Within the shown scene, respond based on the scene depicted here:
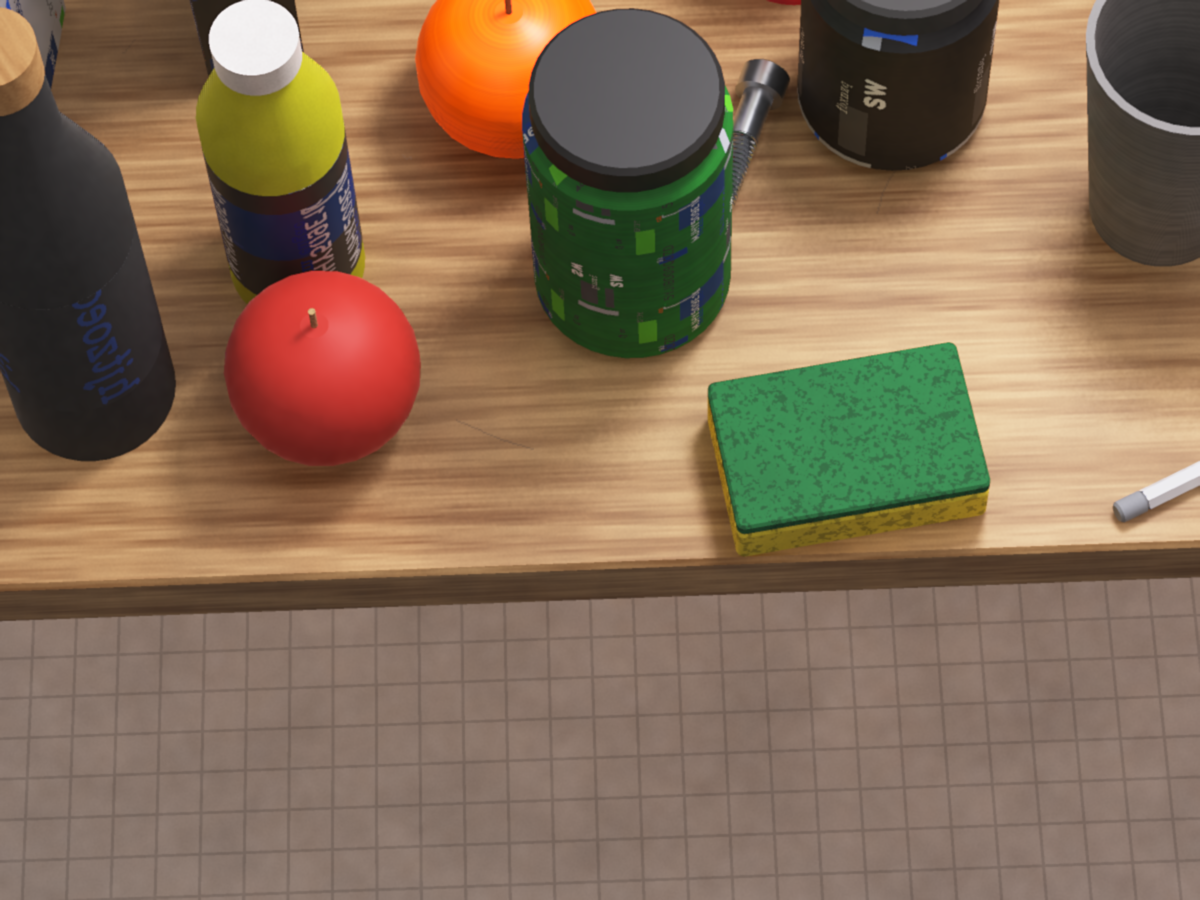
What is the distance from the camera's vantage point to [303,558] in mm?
1353

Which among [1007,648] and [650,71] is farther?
[1007,648]

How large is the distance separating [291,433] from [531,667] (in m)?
0.709

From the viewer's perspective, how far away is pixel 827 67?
4.494 ft

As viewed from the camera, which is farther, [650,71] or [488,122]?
[488,122]

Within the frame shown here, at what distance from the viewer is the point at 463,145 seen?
1.428m

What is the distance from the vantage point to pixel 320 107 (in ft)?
4.256

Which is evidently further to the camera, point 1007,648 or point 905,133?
point 1007,648

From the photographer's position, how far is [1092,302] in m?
1.392

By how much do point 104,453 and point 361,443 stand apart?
3.98 inches

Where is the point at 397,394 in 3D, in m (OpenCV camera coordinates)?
(-0.071, -0.020, 1.331)

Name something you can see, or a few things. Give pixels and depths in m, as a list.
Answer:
- bolt (753, 111): 1.414 m
- bottle (276, 153): 1.294 m

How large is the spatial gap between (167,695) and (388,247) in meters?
0.661

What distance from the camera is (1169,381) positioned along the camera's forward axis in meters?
1.376

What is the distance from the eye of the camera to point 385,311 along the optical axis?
1.334 metres

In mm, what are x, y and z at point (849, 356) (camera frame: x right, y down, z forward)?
(91, -34, 1384)

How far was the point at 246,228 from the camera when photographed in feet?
4.392

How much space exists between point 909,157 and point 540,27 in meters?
0.147
